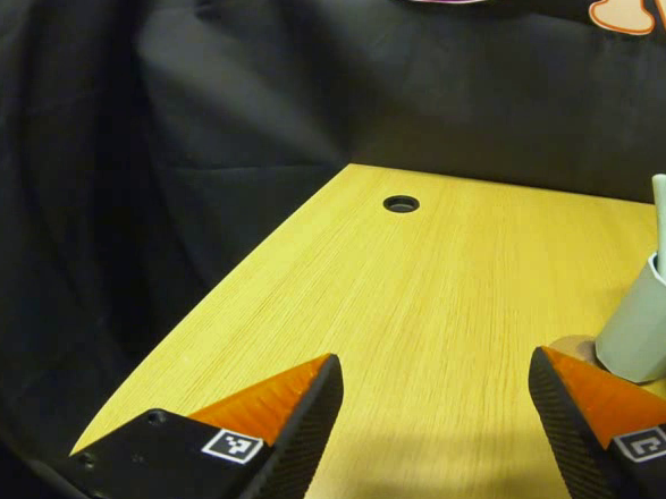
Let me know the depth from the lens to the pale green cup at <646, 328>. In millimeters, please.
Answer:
About 179 mm from the camera.
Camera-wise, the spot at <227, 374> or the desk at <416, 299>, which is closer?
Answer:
Pretty sure it's the spot at <227, 374>.
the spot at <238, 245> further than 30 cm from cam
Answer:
yes
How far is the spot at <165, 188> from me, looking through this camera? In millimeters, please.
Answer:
Depth: 675 mm.
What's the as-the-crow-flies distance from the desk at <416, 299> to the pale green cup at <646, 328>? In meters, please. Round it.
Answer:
I'd say 0.21 m.
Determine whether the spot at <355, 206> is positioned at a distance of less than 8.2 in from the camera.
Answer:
no
